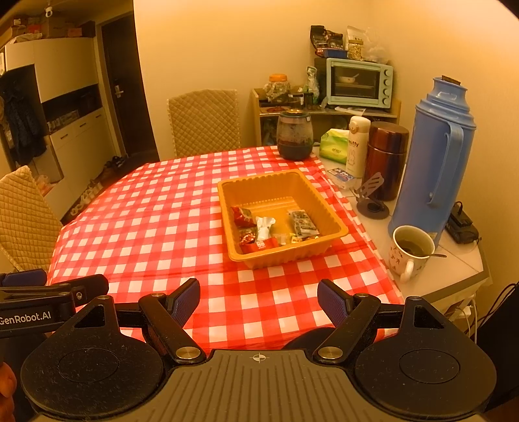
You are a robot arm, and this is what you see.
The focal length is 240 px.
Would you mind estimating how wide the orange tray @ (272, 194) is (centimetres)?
21.5 centimetres
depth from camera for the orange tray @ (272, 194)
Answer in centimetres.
61.4 centimetres
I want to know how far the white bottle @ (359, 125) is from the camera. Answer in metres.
0.596 metres
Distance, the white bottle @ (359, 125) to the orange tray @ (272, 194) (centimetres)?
31.7 centimetres
